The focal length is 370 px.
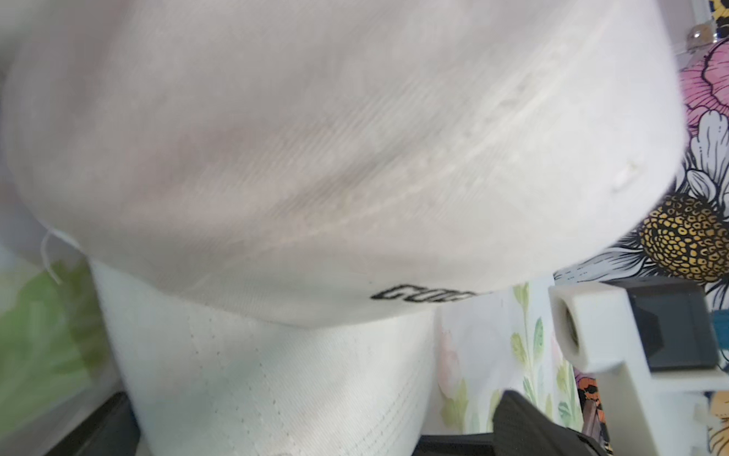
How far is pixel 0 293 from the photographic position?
3.26 inches

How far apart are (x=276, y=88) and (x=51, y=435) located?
10.2cm

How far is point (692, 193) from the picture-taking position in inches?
18.80

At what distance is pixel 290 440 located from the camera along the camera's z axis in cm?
11.6

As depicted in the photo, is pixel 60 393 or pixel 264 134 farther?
pixel 60 393

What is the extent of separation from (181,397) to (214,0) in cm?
9.1

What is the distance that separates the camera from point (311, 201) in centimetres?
6.1

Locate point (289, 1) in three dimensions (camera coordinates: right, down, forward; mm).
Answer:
(-12, -35, 57)

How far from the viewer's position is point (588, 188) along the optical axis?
6.5cm

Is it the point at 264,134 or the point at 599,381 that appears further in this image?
the point at 599,381

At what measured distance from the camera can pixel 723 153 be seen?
17.92 inches

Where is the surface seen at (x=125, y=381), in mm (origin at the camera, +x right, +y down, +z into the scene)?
(-62, 37, 91)

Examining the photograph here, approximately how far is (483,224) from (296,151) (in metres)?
0.033

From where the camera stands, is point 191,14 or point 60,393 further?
point 60,393

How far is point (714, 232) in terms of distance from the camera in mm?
476

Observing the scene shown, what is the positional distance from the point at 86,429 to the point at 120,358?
1.7 cm

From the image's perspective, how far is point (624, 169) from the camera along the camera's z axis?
66mm
